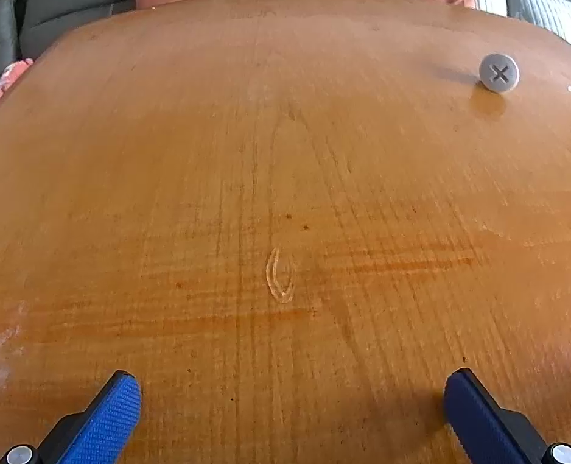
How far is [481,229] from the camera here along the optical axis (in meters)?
0.155

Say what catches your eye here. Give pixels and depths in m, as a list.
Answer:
- table (268, 184): 0.172 m
- pale curved scratch (282, 276): 0.140 m

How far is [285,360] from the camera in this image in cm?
11.8

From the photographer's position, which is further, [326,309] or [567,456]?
[326,309]

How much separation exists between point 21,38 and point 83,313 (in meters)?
1.351

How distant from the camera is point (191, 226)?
0.157 meters

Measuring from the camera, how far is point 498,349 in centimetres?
11.7

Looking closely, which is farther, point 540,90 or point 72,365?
point 540,90

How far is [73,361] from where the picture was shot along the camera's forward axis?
11.6 cm

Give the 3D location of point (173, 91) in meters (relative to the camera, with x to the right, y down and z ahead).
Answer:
(-0.077, -0.099, 0.241)

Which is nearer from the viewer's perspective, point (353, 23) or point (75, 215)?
point (75, 215)

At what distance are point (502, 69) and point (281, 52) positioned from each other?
0.562 feet

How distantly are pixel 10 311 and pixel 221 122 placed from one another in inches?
5.89

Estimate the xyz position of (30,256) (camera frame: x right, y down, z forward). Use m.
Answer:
(-0.122, 0.007, 0.149)

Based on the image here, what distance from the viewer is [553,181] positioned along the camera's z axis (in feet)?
0.597

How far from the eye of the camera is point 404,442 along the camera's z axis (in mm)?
98

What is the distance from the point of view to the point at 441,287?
0.444 feet

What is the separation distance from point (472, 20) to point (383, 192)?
1.319 ft
